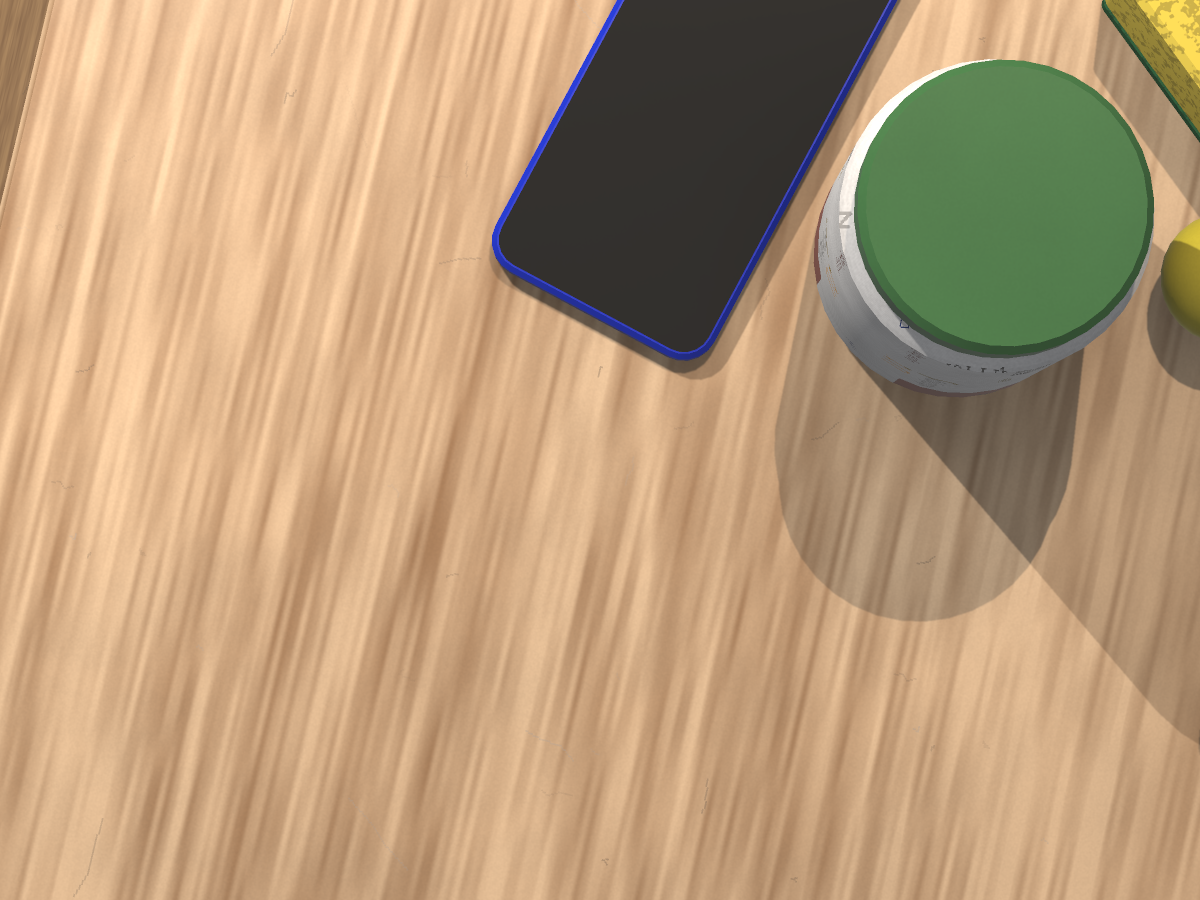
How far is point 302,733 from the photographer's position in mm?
903

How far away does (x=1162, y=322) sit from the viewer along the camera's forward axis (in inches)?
35.78

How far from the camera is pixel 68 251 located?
90.9 cm

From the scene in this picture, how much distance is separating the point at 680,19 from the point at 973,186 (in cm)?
14.6

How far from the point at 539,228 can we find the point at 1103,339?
0.539 ft

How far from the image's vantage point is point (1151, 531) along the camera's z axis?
906mm

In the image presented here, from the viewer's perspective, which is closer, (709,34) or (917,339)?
(917,339)

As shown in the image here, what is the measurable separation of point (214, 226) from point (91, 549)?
0.324ft

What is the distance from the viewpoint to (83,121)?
91.1 centimetres

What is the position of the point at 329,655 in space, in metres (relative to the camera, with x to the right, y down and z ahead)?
(-0.077, 0.058, 0.904)

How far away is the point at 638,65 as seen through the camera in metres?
0.90

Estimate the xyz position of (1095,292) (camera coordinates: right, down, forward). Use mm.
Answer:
(123, -39, 789)

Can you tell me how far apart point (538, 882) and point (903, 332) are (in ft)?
0.66

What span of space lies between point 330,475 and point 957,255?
210mm

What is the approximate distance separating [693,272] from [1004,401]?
96 mm

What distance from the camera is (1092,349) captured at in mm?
908

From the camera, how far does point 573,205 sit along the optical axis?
902mm

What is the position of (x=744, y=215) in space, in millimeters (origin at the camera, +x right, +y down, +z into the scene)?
(41, -67, 902)

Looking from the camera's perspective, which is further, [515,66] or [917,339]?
[515,66]

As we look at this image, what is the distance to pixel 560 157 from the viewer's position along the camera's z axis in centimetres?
90.2
